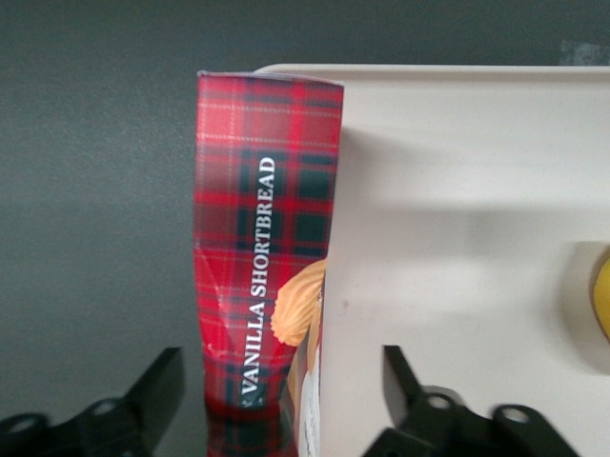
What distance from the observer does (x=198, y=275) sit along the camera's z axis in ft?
0.336

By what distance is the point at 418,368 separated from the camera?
22.0 centimetres

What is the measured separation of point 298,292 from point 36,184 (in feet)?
0.622

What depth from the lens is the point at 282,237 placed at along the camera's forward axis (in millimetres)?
100

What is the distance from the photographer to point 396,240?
8.28 inches

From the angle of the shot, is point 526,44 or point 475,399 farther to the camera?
point 475,399

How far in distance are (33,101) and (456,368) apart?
28.5 centimetres

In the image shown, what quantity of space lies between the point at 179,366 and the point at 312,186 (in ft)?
0.314

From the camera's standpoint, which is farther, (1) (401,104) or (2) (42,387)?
(2) (42,387)

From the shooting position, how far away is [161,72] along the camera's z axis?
0.200 meters

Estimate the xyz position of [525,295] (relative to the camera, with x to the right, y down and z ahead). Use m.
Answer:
(0.127, 0.036, 0.214)

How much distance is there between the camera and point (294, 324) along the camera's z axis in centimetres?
10.3

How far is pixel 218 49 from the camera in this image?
0.650 ft

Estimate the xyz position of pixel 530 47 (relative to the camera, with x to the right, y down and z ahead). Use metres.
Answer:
(0.120, -0.100, 0.197)

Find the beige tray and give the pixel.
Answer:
[457, 190]

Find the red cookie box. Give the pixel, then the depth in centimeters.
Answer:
(262, 239), 10.0 centimeters

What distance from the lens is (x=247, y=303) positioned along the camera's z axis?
0.102m

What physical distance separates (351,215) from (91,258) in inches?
6.00

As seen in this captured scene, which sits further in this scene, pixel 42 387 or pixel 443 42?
pixel 42 387
